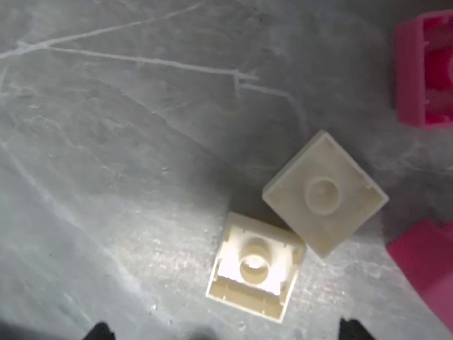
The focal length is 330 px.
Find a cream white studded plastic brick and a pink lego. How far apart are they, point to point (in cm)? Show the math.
Cream white studded plastic brick: at (324, 196), depth ≈ 12.0 cm
Pink lego: at (451, 267), depth ≈ 10.1 cm
Gap across the image ≈ 3.8 cm
Depth gap = 12.0 - 10.1 = 1.9 cm
Distance = √(gap across the image² + depth gap²) = √(3.8² + 1.9²) = 4.2 cm
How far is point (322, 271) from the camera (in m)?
0.137
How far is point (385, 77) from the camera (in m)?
0.121
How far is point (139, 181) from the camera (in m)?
0.140
